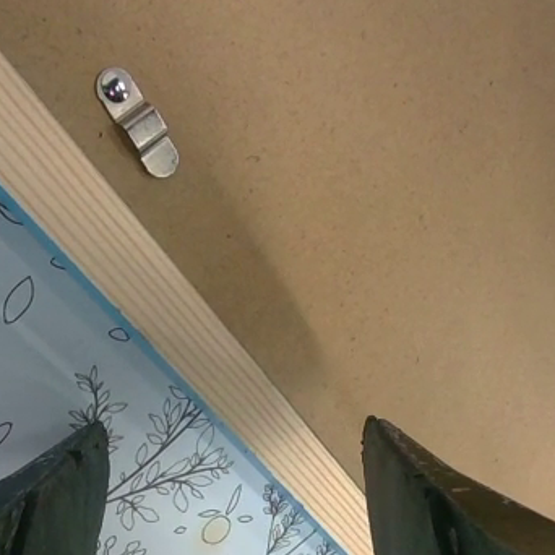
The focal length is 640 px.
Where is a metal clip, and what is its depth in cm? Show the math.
Location: (119, 93)
Opposite edges: (104, 70), (173, 171)
Span in pixels = sqrt((173 - 104)**2 + (171 - 70)**2) = 122 px
Actual span ~ 2.3 cm
Distance = focal length * actual span / span in pixels = 640 * 2.3 / 122 = 12.1 cm
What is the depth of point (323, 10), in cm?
13.8
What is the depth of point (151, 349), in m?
0.152
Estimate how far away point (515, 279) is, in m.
0.199
